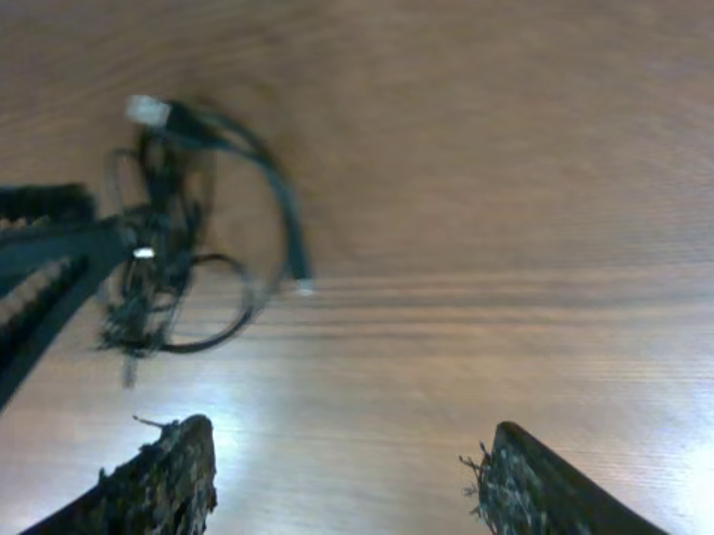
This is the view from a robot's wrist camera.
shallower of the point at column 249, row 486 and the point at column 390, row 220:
The point at column 390, row 220.
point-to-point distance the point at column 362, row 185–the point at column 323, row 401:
139 mm.
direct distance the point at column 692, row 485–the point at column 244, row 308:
266 mm.
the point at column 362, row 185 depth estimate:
272 mm.
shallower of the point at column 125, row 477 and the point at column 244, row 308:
The point at column 125, row 477.
